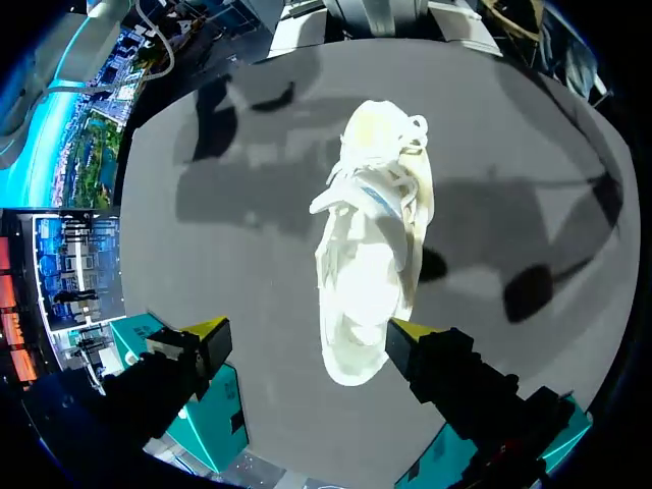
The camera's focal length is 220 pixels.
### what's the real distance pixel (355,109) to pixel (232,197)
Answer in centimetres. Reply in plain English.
Straight-line distance, pixel (355,109) to pixel (232,197): 22.8 centimetres.

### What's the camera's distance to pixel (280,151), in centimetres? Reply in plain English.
The camera sees pixel (280,151) at a depth of 29.1 centimetres.

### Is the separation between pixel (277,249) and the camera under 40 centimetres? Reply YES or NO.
YES

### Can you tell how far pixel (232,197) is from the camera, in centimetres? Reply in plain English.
In this image, the depth of pixel (232,197) is roughly 32.4 centimetres.

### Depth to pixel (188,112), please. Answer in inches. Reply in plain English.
Pixel (188,112) lies at roughly 14.8 inches from the camera.

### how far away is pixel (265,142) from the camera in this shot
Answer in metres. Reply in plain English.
From the viewpoint of this photo, pixel (265,142) is 0.300 metres away.

